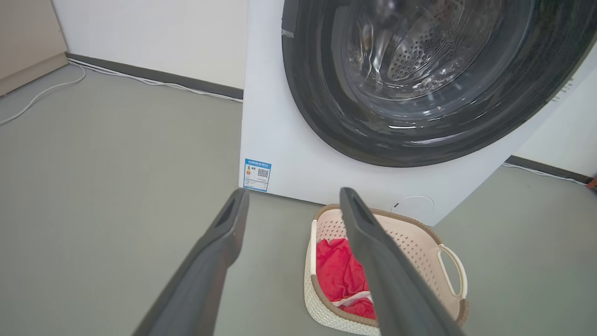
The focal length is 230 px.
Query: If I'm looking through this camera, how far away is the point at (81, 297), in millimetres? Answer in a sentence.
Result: The point at (81, 297) is at a depth of 424 millimetres.
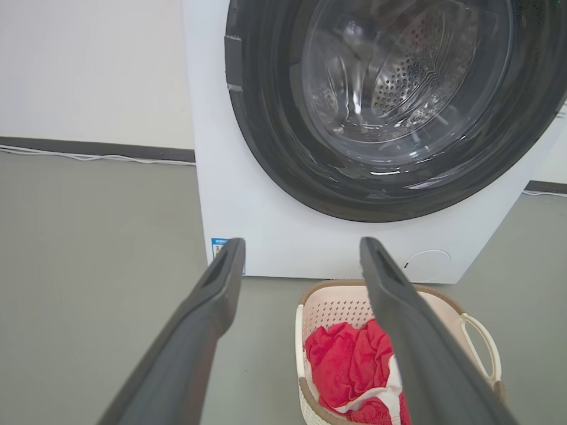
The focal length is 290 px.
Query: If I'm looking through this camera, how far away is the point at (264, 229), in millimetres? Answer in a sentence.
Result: The point at (264, 229) is at a depth of 576 millimetres.
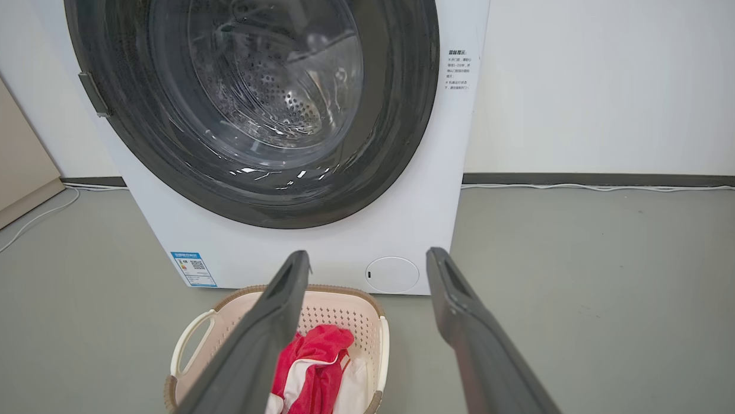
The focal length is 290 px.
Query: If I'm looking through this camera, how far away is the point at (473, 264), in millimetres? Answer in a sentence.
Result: The point at (473, 264) is at a depth of 710 millimetres.
